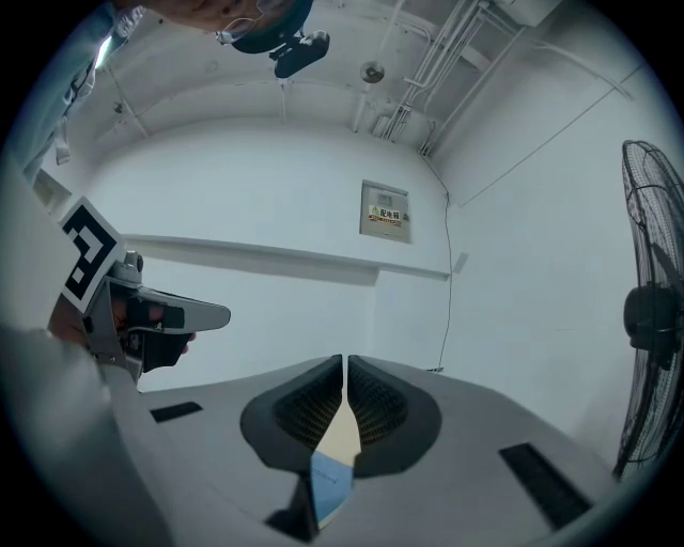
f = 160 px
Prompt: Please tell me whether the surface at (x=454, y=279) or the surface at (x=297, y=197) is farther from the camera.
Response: the surface at (x=454, y=279)

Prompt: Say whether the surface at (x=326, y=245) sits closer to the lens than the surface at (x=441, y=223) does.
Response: yes

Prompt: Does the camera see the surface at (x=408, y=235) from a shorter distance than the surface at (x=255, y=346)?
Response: no

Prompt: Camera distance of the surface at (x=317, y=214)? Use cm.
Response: around 115 cm

